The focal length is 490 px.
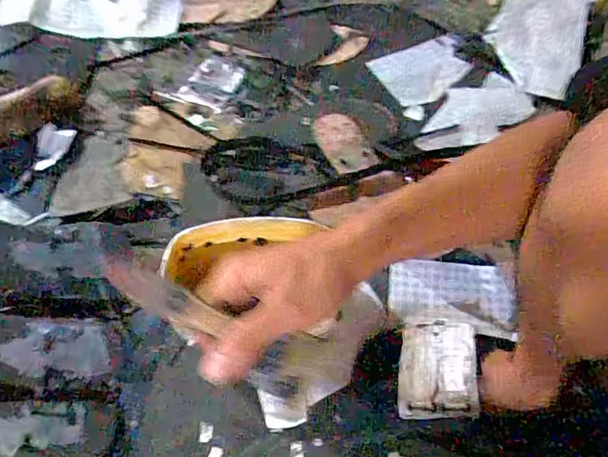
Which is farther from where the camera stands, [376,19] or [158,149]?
[376,19]

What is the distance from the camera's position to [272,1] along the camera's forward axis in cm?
83.6

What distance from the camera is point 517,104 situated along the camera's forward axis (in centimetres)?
76.3

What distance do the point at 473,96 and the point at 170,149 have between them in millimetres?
467

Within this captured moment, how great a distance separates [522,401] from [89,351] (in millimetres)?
458

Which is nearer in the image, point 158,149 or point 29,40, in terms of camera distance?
point 158,149

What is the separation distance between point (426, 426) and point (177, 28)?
0.70m

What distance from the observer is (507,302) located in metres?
0.61

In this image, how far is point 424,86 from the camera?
789 mm

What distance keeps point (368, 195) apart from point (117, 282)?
337 millimetres

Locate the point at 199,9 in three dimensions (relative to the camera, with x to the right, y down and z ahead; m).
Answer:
(-0.174, -0.363, 0.835)

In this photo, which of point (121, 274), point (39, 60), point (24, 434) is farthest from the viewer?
point (39, 60)

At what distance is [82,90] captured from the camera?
721 millimetres

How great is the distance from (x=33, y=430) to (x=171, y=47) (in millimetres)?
597

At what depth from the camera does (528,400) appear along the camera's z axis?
46.2 centimetres

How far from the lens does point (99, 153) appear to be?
67.5 cm

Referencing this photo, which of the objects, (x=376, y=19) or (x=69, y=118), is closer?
(x=69, y=118)

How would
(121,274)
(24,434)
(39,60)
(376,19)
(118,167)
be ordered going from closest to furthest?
(24,434) → (121,274) → (118,167) → (39,60) → (376,19)

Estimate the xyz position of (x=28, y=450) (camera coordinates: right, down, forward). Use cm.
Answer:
(-27.8, 22.4, 46.7)

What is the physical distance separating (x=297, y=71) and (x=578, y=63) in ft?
1.42

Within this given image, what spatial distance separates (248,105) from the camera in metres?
0.77

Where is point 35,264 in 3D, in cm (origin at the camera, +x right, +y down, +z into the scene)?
(-31.5, 4.2, 56.0)

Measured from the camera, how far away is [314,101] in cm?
75.8
